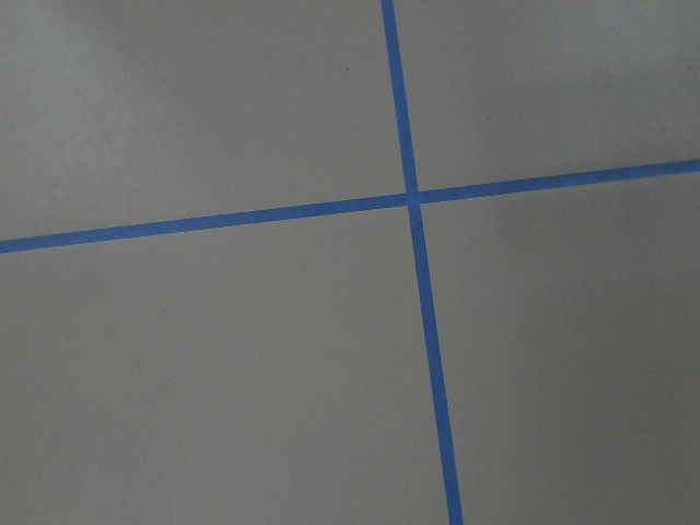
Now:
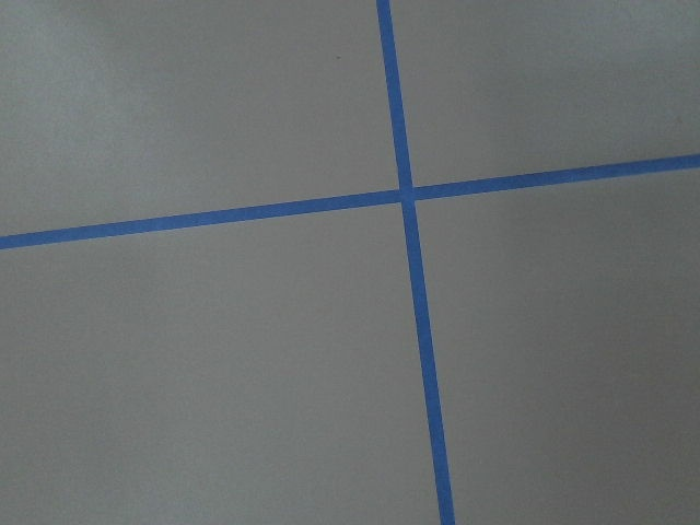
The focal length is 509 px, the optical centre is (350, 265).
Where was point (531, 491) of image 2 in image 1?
[533, 479]
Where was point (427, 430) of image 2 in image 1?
[434, 422]
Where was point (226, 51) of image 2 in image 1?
[240, 62]
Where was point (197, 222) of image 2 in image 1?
[212, 224]
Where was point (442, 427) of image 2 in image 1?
[448, 418]
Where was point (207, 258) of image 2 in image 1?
[221, 259]
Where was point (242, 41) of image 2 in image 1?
[254, 52]
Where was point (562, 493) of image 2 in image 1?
[563, 481]
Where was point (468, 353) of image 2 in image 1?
[472, 348]
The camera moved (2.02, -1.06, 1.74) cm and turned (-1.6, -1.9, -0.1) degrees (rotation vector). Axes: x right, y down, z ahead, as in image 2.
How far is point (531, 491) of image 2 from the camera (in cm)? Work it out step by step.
Match in image 1: (533, 479)
Lens distortion: small
With the camera's turn undone = (533, 479) rotated by (1.6, 1.9, 0.1) degrees = (550, 465)
Parallax in y = 465 - 491 = -26 px
Pixels from centre = 465 - 265 = 200 px
Depth = (focal length · move down - pixels from centre · move ahead) / parallax = (509 · (-1.06) - 200 · 1.74) / (-26) = (-539.54 - 348) / (-26) = -887.54 / (-26) = 34.1 cm
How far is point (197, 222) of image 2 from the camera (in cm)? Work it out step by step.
Match in image 1: (212, 224)
Lens distortion: small
With the camera's turn undone = (212, 224) rotated by (1.6, 1.9, 0.1) degrees = (230, 210)
Parallax in x = 230 - 197 = 33 px
Pixels from centre = 230 - 350 = -120 px
Depth = (focal length · move right - pixels from centre · move ahead) / parallax = (509 · 2.02 - (-120) · 1.74) / 33 = (1028.18 - (-208.8)) / 33 = 1236.98 / 33 = 37.5 cm
